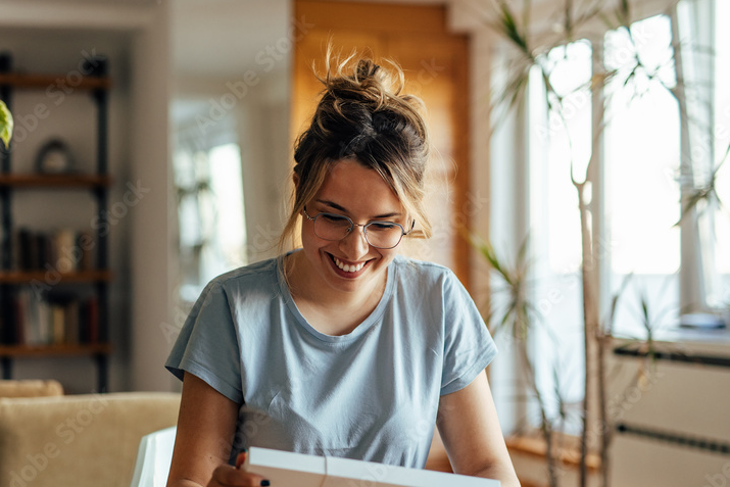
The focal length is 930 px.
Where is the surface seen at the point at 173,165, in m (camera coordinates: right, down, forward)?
(-1.03, -0.42, 4.94)

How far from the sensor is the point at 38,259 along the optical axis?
5.45 m

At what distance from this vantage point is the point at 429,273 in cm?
149

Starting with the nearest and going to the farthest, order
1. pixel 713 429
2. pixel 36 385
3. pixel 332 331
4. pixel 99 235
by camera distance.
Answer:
pixel 332 331 → pixel 36 385 → pixel 713 429 → pixel 99 235

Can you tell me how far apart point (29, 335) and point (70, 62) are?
1.76 metres

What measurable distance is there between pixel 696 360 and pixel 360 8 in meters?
2.72

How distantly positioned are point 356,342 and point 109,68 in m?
5.05

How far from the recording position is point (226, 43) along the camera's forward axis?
16.2ft

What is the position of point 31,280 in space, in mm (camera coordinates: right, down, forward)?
(-1997, 218, 5448)

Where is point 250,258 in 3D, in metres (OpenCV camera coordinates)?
(-0.62, 0.08, 5.00)

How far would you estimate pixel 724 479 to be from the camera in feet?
10.9

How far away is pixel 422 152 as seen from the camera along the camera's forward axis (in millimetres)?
1426

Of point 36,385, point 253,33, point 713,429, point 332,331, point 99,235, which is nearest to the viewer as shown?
point 332,331

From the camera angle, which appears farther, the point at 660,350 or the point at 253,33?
the point at 253,33

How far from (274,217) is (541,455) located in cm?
187

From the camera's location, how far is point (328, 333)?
1.39 metres

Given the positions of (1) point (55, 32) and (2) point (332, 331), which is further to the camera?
(1) point (55, 32)

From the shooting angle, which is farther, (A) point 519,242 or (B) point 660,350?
(A) point 519,242

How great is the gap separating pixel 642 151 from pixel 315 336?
3.28 metres

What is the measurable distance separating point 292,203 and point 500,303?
12.2 feet

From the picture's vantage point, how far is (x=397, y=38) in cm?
528

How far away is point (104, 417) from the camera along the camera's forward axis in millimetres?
2261

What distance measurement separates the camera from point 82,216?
585cm
